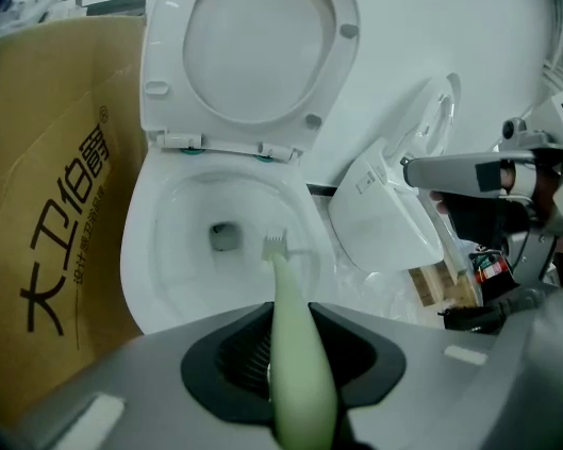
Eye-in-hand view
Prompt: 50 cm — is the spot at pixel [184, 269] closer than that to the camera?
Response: yes

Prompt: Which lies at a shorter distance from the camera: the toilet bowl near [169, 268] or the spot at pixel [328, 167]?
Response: toilet bowl near [169, 268]

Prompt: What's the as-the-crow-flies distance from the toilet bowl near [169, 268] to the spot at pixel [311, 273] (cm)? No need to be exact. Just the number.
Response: 26

